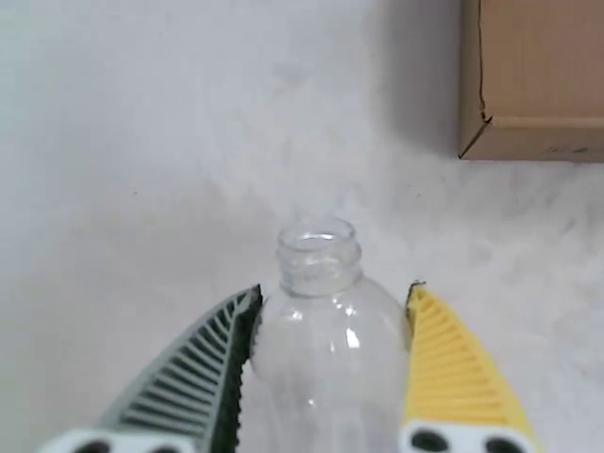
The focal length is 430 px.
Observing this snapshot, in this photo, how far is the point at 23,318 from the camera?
0.23 m

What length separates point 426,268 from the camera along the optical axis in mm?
203

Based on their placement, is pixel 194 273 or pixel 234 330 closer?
pixel 234 330

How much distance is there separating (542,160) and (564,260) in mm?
46

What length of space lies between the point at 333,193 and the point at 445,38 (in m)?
0.09

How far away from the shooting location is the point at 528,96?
157 millimetres

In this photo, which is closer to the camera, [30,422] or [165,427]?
[165,427]

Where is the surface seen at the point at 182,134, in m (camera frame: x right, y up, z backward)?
(-0.064, 0.050, -0.227)

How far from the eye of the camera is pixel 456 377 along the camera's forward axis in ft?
0.30

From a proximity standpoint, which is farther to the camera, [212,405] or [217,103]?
[217,103]

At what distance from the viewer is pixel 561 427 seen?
7.44 inches

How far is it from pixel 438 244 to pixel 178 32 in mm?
177

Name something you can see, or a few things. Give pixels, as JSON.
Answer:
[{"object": "clear bottle", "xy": [321, 330]}, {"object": "cardboard box", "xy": [533, 79]}]

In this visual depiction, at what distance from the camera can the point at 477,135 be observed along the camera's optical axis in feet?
0.55

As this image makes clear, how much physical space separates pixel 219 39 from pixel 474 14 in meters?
0.13

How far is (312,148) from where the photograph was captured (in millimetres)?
216

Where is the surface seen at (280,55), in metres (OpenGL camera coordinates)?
(-0.012, 0.090, -0.222)

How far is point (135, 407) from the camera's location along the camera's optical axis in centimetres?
8.2
